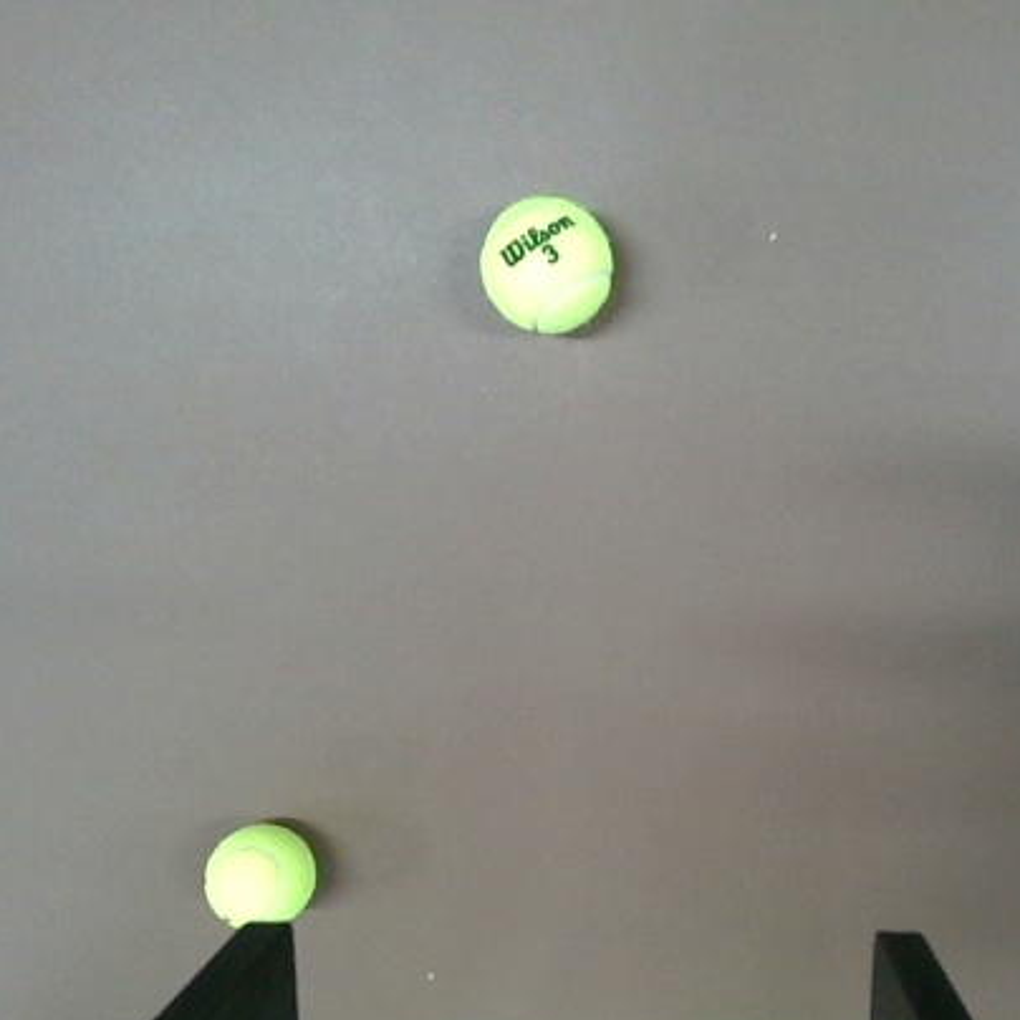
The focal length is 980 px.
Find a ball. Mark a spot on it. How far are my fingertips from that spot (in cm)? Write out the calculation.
Where the fingertips would meet: at (585, 986), depth ~ 16.4 cm
Ball: at (546, 251), depth ~ 48.8 cm
Ahead = object depth - fingertip depth = 48.8 - 16.4 = 32.4 cm
Right of the fingertips ~ -4.0 cm
Down from the fingertips ~ -24.5 cm
Straight-line distance = sqrt(ahead**2 + right**2 + down**2) = sqrt(32.4**2 + (-4.0)**2 + (-24.5)**2) = 40.8 cm
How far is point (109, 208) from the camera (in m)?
0.55
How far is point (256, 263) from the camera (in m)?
0.56
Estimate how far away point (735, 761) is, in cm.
62.7
